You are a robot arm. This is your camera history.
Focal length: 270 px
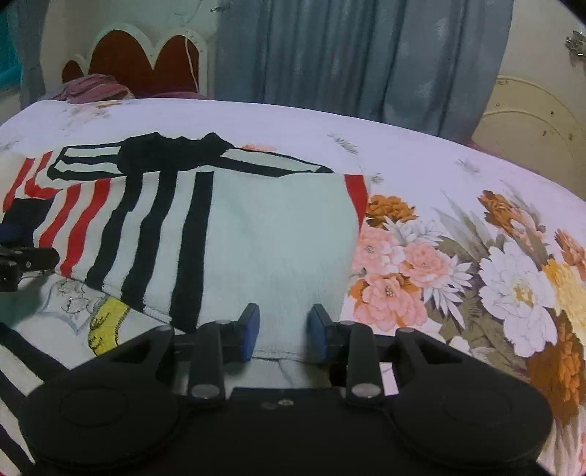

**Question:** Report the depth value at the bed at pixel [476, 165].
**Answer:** Roughly 39.7 centimeters.

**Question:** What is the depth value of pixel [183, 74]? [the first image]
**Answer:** I'd estimate 130.7 centimeters.

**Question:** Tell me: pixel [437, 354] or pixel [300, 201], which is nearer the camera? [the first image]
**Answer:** Pixel [437, 354], I think.

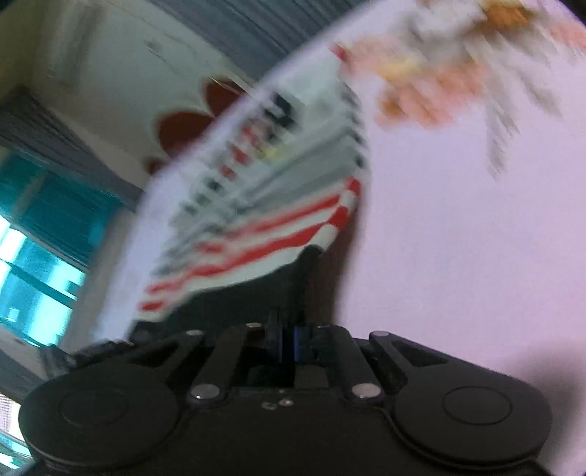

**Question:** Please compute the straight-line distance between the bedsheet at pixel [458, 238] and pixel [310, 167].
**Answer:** It comes to 17.6 centimeters.

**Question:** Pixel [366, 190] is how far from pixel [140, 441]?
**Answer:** Approximately 20.4 centimeters.

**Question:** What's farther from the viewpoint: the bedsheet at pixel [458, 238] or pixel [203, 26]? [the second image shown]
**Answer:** The more distant is pixel [203, 26].

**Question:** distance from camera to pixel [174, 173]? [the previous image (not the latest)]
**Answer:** The camera is 25.4 centimeters from pixel [174, 173].

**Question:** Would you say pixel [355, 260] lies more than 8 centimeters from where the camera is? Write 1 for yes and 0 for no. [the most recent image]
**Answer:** 1

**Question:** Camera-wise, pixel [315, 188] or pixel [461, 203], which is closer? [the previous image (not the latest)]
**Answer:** The nearer one is pixel [315, 188].

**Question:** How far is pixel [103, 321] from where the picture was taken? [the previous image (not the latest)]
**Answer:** Approximately 14.1 centimeters.

